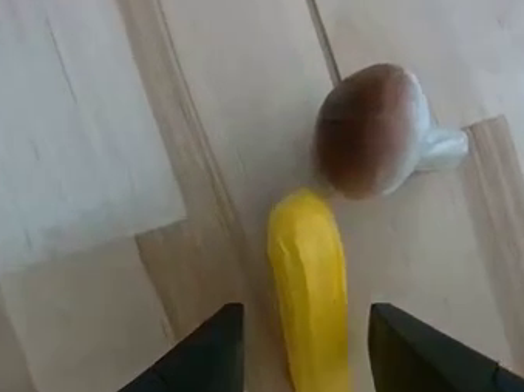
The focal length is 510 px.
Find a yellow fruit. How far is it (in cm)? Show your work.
Location: (302, 233)
Edge pixels: (285, 340), (345, 329)
Span in pixels = sqrt((345 - 285)^2 + (340 - 329)^2) = 61 px
True span ≈ 1.4 cm
Distance = focal length * true span / span in pixels = 510 * 1.4 / 61 = 11.7 cm
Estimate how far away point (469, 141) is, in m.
0.13
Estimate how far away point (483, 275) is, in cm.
13.1
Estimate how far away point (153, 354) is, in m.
0.12
